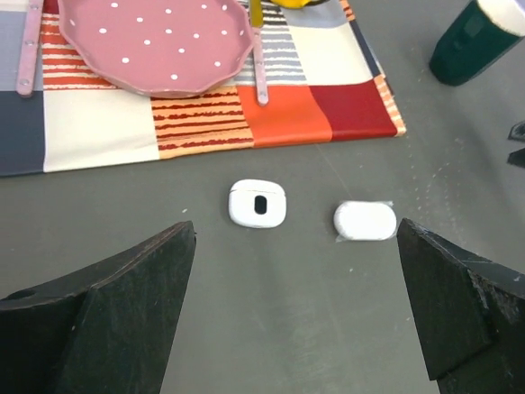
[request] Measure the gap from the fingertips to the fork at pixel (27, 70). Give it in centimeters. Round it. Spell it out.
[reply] thirty-three centimetres
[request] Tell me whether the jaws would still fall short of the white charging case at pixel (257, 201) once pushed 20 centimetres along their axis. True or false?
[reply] false
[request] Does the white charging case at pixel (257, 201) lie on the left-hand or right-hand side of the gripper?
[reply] left
